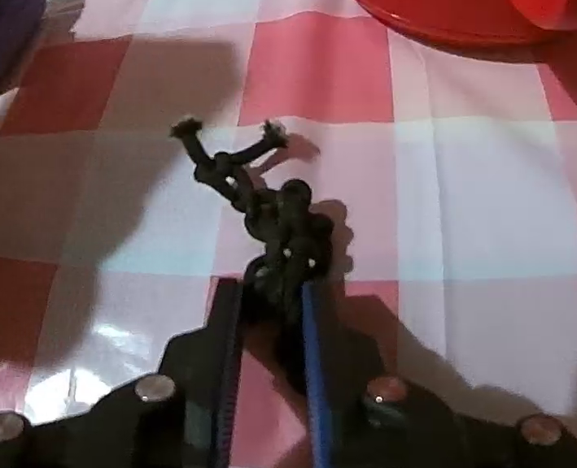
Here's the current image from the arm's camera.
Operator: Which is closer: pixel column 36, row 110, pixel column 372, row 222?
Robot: pixel column 372, row 222
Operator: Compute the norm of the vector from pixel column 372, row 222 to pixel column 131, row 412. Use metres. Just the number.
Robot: 0.092
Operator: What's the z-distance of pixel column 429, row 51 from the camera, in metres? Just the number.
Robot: 0.172
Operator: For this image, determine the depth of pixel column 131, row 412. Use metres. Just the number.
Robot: 0.077
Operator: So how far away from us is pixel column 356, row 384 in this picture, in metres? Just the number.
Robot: 0.088
